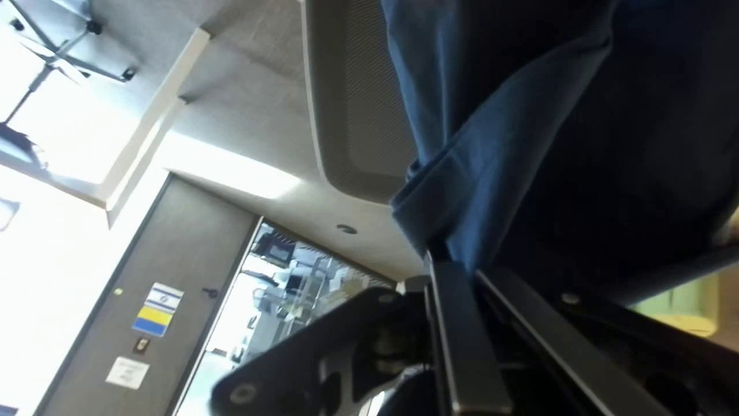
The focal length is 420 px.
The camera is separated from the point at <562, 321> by 0.10 meters.
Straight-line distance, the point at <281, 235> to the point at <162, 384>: 1.84 meters.
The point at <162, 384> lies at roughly 3.91 meters from the camera.
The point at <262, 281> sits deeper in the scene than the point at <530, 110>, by 4.50 meters.
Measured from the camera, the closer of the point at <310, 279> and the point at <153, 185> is the point at <153, 185>.
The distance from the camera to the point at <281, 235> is 4.83 meters.
